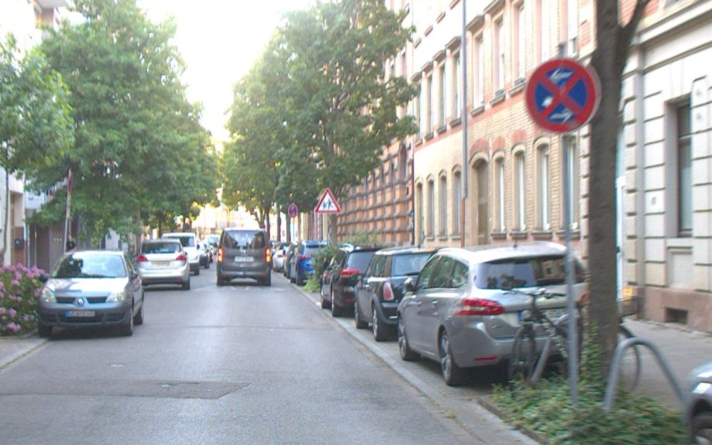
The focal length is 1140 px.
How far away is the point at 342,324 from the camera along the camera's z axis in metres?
21.5

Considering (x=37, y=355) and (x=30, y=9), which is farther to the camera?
(x=30, y=9)

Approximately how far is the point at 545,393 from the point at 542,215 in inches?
652

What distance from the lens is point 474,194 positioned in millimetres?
33617

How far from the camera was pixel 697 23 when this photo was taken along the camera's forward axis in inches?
685

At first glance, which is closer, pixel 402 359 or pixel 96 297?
pixel 402 359

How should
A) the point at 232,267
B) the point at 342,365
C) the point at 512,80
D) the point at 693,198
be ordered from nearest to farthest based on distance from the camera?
the point at 342,365, the point at 693,198, the point at 512,80, the point at 232,267

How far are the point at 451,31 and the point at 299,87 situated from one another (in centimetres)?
512

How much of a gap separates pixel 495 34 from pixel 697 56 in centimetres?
1362

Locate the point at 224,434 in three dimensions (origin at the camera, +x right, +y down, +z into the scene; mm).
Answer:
(-1094, 1682, 9440)

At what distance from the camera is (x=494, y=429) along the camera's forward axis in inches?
382

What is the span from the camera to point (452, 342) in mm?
12835

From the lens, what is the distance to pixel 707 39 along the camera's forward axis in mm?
16990

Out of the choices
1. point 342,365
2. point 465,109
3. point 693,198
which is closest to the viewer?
point 342,365

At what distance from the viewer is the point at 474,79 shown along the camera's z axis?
3318 centimetres

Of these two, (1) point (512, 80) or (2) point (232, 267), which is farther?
(2) point (232, 267)

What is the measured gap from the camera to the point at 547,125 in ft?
29.9

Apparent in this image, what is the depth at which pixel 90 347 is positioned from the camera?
17.1 m

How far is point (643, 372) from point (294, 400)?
11.5 feet

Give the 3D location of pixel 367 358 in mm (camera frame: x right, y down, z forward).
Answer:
(156, 1789, 15773)

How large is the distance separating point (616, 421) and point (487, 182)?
22.8 metres

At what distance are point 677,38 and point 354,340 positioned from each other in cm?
678

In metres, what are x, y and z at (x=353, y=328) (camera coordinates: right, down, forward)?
(-0.05, 1.80, 20.41)
